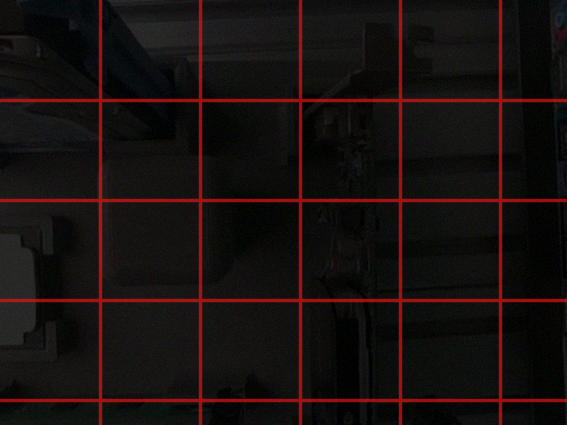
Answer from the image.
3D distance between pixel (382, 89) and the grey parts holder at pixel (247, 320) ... 138 mm.
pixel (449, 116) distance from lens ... 271 mm.
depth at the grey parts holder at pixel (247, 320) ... 267 mm.
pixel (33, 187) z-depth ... 263 mm.
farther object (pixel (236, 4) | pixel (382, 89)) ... Pixel (236, 4).
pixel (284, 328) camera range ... 267 mm.
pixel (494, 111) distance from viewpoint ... 270 mm.
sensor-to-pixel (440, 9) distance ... 271 mm.
